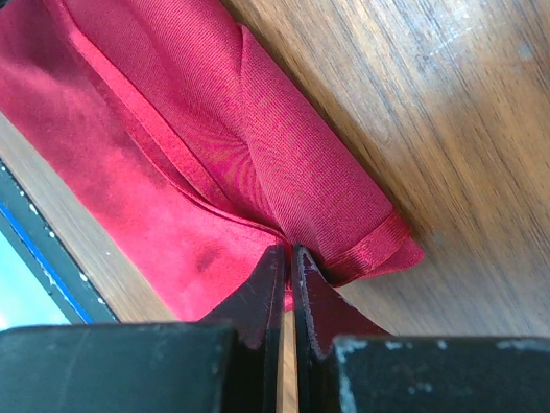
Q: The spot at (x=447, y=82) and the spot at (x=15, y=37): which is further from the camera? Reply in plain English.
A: The spot at (x=15, y=37) sits farther back.
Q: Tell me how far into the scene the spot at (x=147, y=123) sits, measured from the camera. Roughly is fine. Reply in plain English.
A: That's 16 cm.
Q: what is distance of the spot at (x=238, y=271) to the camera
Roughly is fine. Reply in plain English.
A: It's about 18 cm away.
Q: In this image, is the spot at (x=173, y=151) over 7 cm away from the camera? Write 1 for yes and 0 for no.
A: 1
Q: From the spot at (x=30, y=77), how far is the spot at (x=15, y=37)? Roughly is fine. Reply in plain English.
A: Around 2 cm.
